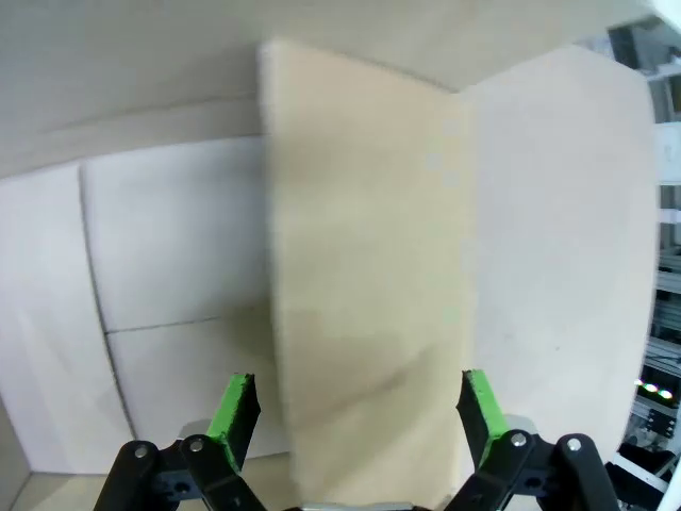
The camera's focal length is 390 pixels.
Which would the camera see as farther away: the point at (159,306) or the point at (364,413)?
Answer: The point at (159,306).
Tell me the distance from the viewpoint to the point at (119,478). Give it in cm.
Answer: Approximately 7.6 cm.
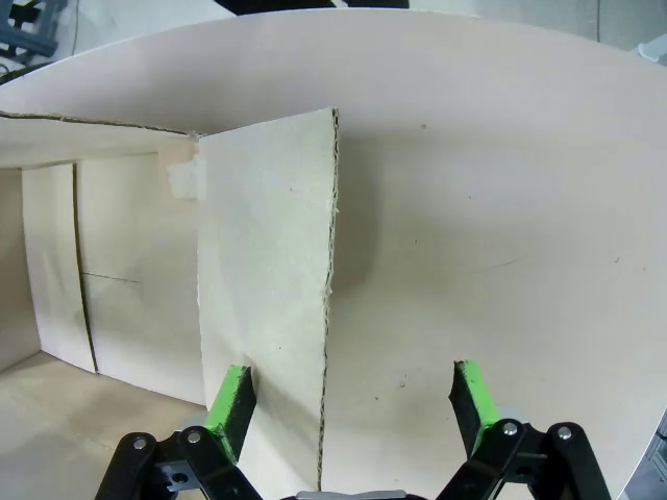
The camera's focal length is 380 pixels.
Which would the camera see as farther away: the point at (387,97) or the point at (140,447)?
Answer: The point at (387,97).
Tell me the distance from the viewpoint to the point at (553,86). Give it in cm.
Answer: Approximately 23.0 cm.
